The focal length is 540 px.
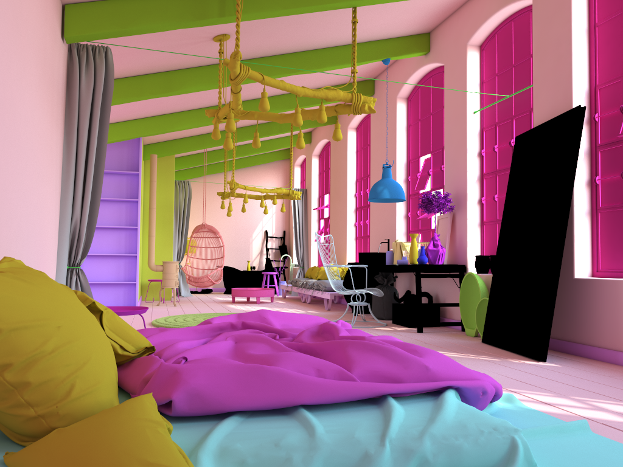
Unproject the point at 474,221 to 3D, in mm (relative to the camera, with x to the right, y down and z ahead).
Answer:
(2033, -225, 6715)

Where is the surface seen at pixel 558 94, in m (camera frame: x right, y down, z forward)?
(2.38, -1.40, 5.20)

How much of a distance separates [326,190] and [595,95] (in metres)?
8.27

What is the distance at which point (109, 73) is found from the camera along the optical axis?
4.87 meters

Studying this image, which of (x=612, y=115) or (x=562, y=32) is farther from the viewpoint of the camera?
(x=562, y=32)

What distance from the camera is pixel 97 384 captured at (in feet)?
5.95

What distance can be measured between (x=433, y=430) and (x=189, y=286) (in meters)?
13.3

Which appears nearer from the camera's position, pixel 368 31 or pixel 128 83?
pixel 128 83

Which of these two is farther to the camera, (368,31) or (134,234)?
(134,234)

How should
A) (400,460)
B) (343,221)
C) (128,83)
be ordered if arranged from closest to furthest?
(400,460)
(128,83)
(343,221)

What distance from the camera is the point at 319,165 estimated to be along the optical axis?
44.3 feet

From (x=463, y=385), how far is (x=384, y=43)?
6.10 meters

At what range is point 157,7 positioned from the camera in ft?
15.3

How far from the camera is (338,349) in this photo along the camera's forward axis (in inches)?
97.1

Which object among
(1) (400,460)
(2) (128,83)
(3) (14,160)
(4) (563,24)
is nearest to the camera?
(1) (400,460)

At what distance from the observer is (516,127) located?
20.1 ft

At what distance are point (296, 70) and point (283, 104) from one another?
2055mm

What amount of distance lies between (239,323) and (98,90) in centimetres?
285

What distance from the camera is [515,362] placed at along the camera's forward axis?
4.50m

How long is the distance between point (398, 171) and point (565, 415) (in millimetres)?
6142

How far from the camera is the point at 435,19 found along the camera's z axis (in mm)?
7178

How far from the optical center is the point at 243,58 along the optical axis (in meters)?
6.88

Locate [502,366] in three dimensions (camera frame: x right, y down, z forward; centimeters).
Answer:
(154, 102, 434)
